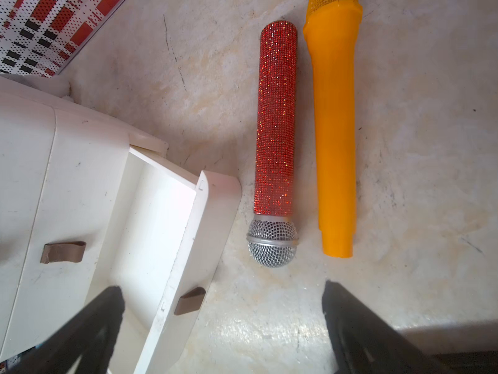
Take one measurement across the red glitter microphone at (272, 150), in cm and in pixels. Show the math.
Actual span ≈ 23.1 cm
Edge pixels: (272, 22), (272, 267)
Apparent span = 267 - 22 = 245 px
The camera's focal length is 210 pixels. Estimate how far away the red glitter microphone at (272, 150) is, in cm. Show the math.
Depth = focal length × actual span / apparent span = 210 × 23.1 / 245 = 19.8 cm
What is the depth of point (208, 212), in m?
0.206
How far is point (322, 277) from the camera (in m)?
0.212
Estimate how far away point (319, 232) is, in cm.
21.6
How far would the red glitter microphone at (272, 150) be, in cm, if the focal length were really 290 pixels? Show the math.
Depth = focal length × actual span / apparent span = 290 × 23.1 / 245 = 27.3 cm
